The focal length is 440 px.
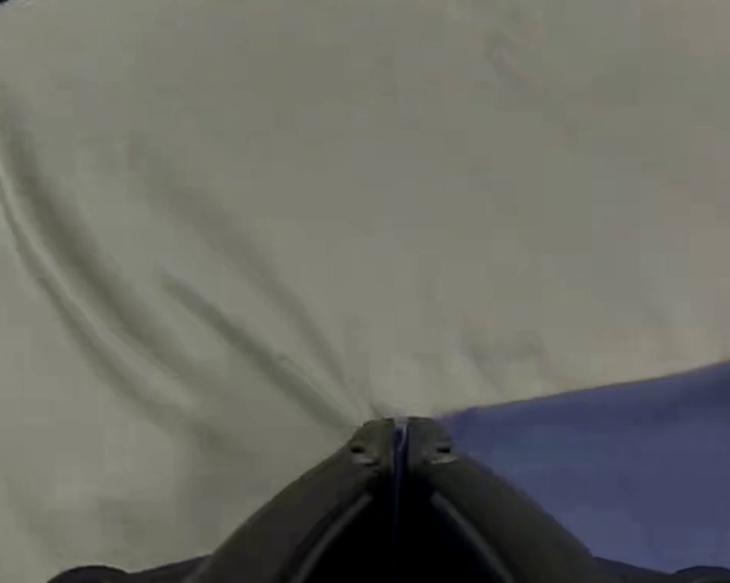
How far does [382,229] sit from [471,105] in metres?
0.071

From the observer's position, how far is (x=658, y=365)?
11.8cm

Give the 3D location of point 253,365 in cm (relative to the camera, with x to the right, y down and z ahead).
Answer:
(-3.7, 2.5, 14.5)

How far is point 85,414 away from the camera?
0.147m

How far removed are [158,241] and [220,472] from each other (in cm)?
9.7

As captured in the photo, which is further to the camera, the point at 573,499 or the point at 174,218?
the point at 174,218

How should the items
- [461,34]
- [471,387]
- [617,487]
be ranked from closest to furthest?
[617,487], [471,387], [461,34]

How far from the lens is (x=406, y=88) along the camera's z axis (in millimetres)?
183

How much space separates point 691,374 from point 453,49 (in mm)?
176

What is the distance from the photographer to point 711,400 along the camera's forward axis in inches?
3.93

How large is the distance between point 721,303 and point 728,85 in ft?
0.417

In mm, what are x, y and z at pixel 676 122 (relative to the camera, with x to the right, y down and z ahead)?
(139, -72, 152)

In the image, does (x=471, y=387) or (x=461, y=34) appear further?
(x=461, y=34)

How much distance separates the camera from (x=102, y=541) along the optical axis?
12.8 cm

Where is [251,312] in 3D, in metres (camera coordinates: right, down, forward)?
(-0.040, 0.008, 0.153)

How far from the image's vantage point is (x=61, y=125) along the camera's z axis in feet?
0.732

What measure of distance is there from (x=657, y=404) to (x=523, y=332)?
0.048 metres

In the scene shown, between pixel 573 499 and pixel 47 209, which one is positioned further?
pixel 47 209

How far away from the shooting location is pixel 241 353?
0.484 ft

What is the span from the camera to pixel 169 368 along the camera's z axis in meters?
0.149

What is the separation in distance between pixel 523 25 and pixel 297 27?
0.127m

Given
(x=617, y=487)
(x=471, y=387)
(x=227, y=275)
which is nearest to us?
(x=617, y=487)

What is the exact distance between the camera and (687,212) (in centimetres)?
13.7
